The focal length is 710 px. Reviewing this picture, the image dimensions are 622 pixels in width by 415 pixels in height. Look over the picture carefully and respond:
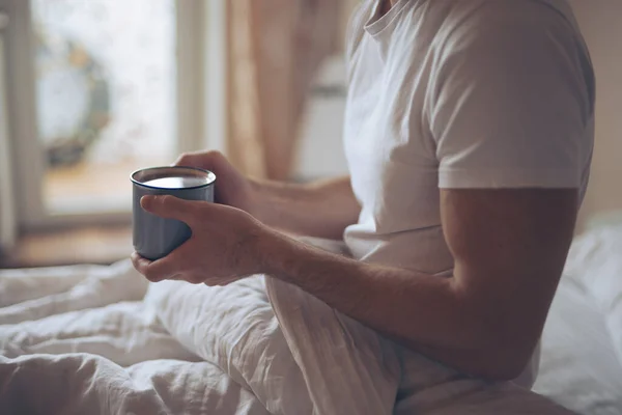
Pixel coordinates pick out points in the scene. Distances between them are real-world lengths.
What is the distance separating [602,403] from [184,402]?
0.67m

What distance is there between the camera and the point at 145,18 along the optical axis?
2.58m

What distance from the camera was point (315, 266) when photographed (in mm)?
853

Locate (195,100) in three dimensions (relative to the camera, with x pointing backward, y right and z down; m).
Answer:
(-2.68, -0.44, -0.40)

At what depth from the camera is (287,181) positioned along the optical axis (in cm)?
258

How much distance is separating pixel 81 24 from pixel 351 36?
166 centimetres

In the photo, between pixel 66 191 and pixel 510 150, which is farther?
pixel 66 191

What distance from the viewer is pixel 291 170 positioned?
8.62ft

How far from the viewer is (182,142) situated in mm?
2713

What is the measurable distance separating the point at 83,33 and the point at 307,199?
1630mm

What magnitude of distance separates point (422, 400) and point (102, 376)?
391 mm

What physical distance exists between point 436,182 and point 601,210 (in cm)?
113

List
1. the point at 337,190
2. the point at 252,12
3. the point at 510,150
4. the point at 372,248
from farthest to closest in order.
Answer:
1. the point at 252,12
2. the point at 337,190
3. the point at 372,248
4. the point at 510,150

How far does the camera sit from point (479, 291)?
2.58 feet

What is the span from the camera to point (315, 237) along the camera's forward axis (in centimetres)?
124

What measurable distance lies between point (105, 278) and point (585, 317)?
2.94 ft

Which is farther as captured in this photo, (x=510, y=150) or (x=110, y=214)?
(x=110, y=214)

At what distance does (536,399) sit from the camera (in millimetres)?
865

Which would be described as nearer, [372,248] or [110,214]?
[372,248]

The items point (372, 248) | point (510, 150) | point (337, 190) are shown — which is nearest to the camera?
point (510, 150)

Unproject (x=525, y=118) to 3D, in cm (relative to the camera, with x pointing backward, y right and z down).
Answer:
(-75, 23, -9)

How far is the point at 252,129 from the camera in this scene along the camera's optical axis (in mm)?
2432

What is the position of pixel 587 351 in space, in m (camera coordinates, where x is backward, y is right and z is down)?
(-1.26, 0.49, 0.26)
